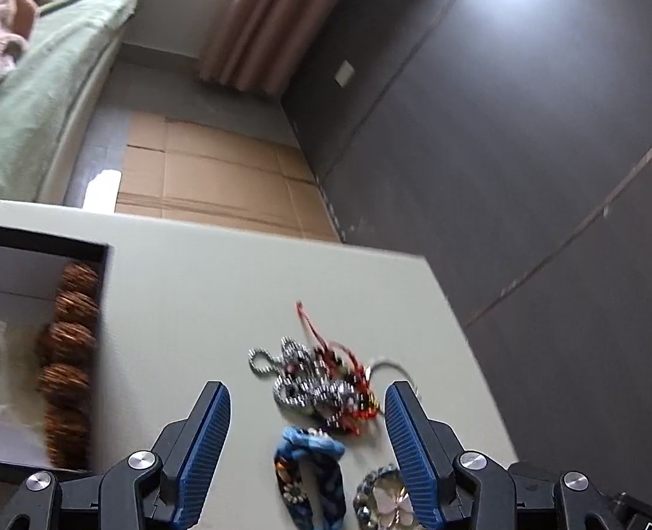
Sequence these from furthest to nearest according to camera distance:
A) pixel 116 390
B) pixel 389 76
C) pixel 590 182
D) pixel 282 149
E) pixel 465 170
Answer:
pixel 282 149
pixel 389 76
pixel 465 170
pixel 590 182
pixel 116 390

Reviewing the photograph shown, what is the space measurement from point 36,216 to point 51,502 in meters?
0.23

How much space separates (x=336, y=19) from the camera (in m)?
1.37

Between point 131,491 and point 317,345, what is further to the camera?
point 317,345

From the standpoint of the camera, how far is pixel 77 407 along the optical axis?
0.11m

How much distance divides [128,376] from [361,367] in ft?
0.55

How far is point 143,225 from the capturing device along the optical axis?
25.9 centimetres

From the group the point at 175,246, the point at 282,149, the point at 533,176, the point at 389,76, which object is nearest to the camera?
the point at 175,246

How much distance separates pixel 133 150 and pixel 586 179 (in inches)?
46.02

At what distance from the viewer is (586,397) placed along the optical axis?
1.668 ft

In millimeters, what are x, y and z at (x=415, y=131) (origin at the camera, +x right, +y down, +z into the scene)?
(249, -372, 956)

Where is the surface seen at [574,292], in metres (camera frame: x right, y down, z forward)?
(0.461, 0.040, 0.567)

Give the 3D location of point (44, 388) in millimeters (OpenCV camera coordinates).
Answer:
(-106, 45, 103)

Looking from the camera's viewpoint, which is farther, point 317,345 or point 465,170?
point 465,170

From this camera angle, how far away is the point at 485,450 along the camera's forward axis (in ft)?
0.93

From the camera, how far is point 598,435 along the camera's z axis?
468mm

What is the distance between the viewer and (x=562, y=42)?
0.58 m

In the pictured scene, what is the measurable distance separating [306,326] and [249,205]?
85.6cm

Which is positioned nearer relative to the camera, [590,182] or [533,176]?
[590,182]

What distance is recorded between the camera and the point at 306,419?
0.746ft

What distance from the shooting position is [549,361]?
1.924 ft

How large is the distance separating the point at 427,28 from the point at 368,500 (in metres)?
1.18

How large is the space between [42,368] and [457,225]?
82.4cm
